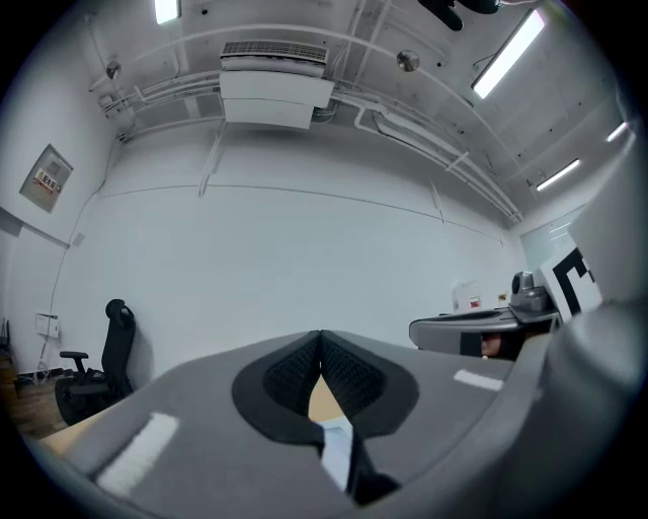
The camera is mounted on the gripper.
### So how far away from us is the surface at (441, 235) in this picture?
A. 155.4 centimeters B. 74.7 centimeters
A

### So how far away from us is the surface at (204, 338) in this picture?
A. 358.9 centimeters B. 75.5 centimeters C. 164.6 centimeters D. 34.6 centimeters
B

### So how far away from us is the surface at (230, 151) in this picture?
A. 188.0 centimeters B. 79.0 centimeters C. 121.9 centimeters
C

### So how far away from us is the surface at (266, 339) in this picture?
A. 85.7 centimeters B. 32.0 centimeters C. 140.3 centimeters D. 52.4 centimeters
A

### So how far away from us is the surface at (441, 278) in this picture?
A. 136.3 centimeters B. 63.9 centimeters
A

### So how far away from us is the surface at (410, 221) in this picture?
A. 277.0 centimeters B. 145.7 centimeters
B

